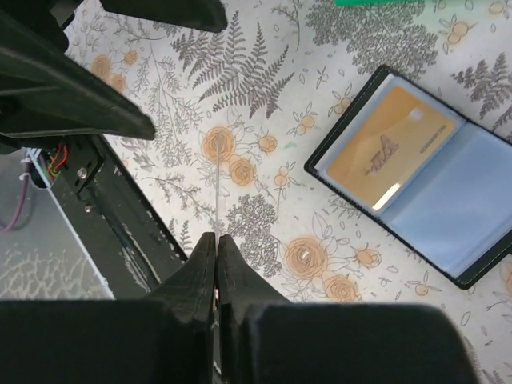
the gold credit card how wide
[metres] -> 0.054 meters
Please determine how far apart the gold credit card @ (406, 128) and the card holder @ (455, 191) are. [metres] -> 0.059 meters
